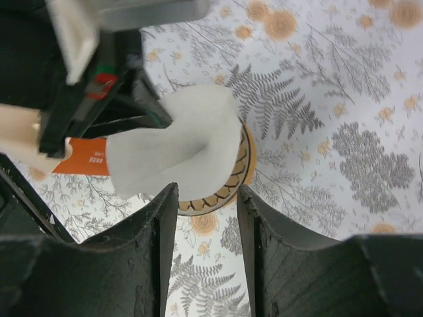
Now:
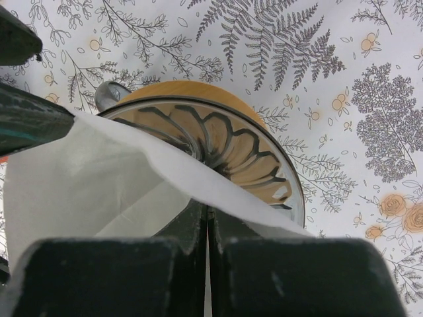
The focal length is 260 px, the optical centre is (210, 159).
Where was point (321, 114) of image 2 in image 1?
[310, 156]
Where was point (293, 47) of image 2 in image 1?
[286, 112]
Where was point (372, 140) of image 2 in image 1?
[354, 176]
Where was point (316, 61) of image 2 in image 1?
[302, 120]
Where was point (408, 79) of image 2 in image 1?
[374, 132]
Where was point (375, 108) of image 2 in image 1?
[351, 152]
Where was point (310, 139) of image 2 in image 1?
[304, 173]
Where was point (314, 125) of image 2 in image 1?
[305, 164]
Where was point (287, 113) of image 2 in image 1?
[284, 154]
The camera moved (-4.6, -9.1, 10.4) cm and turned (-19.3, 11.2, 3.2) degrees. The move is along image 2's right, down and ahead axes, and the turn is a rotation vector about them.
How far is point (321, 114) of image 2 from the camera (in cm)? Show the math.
Same point in image 1: (310, 156)
Lens distortion: small
With the camera's turn undone = (310, 156) rotated by (19.3, -11.2, -3.2) degrees = (256, 63)
Parallax in x = 256 − 321 = -65 px
Pixels from centre = 256 − 210 = 46 px
Depth = (focal length × move right − pixels from centre × move ahead) / parallax = (260 × (-4.6) − 46 × 10.4) / (-65) = (-1196 − 478.4) / (-65) = -1674.4 / (-65) = 25.8 cm
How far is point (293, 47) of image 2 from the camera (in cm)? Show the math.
Same point in image 1: (286, 112)
Lens distortion: small
With the camera's turn undone = (286, 112) rotated by (19.3, -11.2, -3.2) degrees = (233, 12)
Parallax in x = 233 − 293 = -60 px
Pixels from centre = 233 − 210 = 23 px
Depth = (focal length × move right − pixels from centre × move ahead) / parallax = (260 × (-4.6) − 23 × 10.4) / (-60) = (-1196 − 239.2) / (-60) = -1435.2 / (-60) = 23.9 cm
